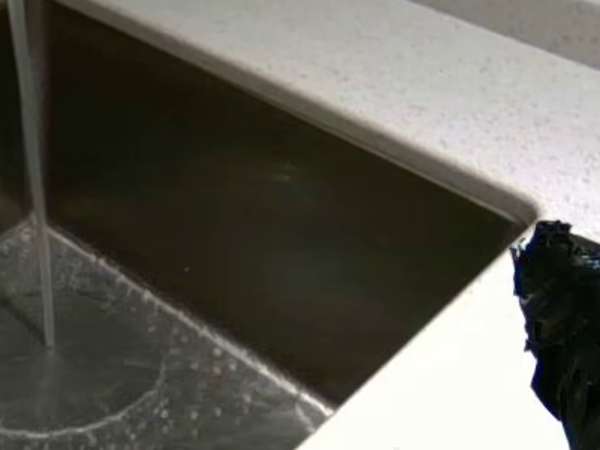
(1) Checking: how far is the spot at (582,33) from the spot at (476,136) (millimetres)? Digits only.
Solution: 129
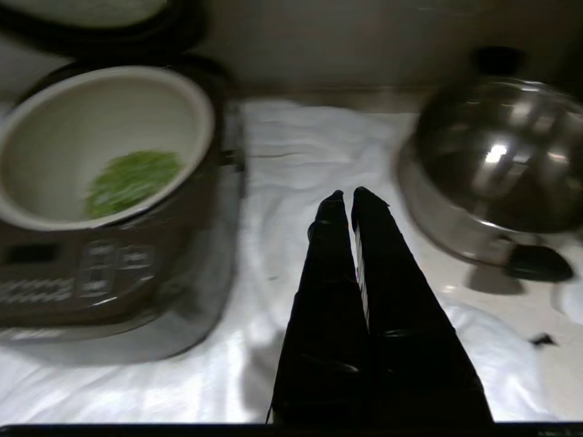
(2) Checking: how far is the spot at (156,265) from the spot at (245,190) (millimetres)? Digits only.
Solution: 261
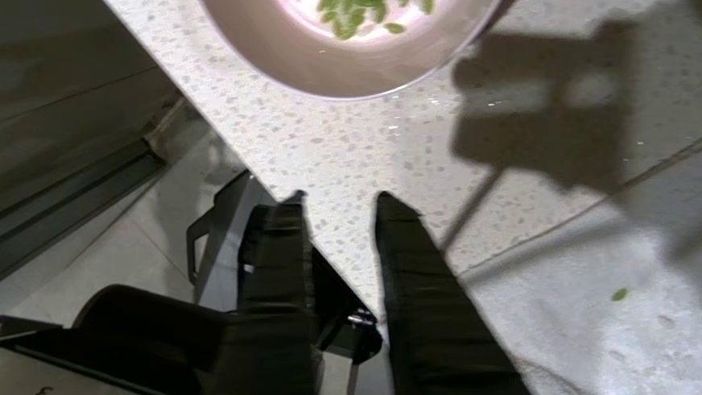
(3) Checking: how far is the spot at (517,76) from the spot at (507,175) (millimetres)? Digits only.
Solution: 44
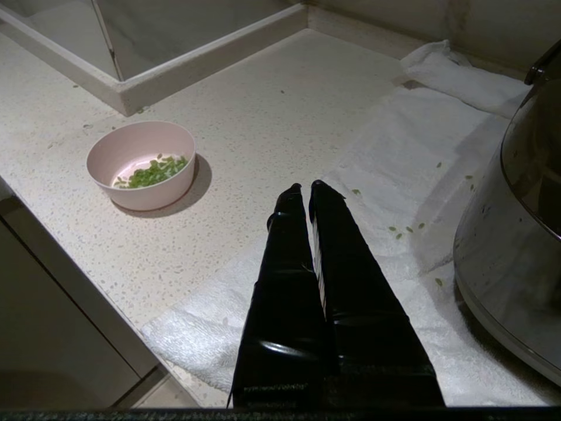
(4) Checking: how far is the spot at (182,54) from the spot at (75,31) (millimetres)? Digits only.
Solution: 147
